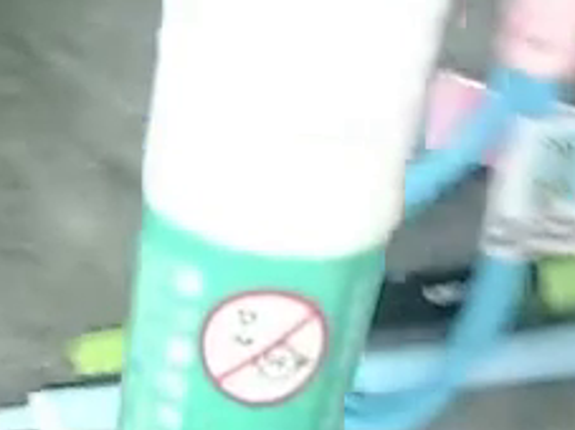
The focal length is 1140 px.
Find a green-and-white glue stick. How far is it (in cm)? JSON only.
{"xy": [307, 3], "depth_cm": 8.4}
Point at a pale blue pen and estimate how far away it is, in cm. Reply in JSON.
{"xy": [77, 413], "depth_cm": 23.9}
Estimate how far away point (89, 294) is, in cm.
24.2
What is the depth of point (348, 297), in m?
0.101
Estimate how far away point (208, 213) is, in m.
0.095
